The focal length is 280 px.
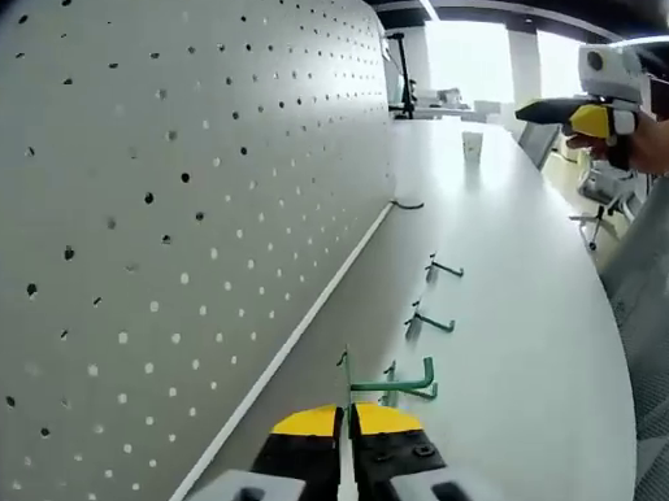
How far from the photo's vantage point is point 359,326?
0.857ft

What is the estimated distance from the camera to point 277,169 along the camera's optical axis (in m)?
0.207

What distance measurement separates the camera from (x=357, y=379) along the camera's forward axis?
209mm

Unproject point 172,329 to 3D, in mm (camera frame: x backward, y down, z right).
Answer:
(-136, 44, -96)

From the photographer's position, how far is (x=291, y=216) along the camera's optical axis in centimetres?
23.3

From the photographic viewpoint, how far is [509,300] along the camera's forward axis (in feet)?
0.823

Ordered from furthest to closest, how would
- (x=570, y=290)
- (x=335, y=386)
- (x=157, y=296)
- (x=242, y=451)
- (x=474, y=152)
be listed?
(x=474, y=152) > (x=570, y=290) > (x=335, y=386) > (x=242, y=451) > (x=157, y=296)

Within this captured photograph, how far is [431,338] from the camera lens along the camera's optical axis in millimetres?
233

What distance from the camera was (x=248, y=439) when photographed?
0.171 m

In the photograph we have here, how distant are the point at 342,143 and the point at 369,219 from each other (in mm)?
141

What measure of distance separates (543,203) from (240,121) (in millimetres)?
561

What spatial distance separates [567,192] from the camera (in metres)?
2.239

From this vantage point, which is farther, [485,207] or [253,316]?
[485,207]

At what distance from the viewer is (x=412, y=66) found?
433.4 cm

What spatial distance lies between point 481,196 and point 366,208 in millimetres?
269

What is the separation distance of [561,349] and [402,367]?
0.534 ft

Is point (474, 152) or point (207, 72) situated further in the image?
point (474, 152)

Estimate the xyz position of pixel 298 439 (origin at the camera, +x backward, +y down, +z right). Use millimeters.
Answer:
(-72, 60, -12)

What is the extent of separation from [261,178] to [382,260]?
0.206 meters

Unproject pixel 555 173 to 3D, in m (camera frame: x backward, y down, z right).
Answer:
(-2.836, -1.188, 3.080)

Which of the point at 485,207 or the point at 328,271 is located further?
the point at 485,207

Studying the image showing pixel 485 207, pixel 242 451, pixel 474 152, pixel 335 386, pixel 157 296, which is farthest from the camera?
pixel 474 152

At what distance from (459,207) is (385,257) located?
0.208 metres
